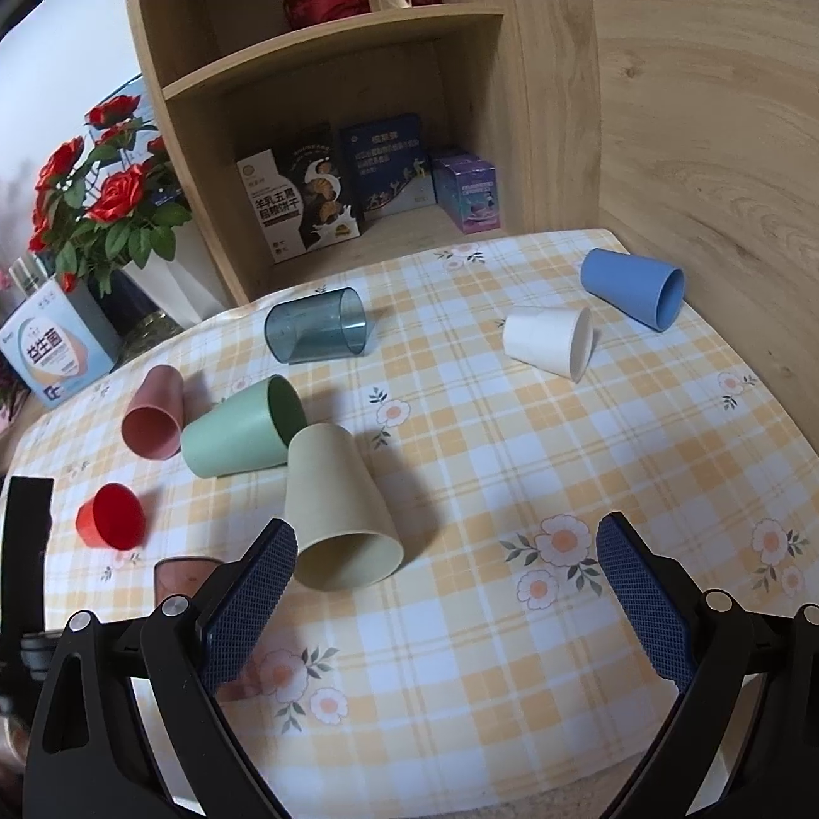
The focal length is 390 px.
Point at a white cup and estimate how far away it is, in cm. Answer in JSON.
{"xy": [552, 339], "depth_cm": 30.3}
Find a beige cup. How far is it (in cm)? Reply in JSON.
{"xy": [335, 507], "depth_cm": 21.1}
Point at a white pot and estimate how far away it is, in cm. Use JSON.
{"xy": [188, 291], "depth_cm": 45.3}
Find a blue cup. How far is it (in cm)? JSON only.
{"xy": [643, 288], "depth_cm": 33.2}
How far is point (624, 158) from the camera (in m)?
0.39
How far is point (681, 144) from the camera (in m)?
0.29
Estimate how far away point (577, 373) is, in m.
0.33
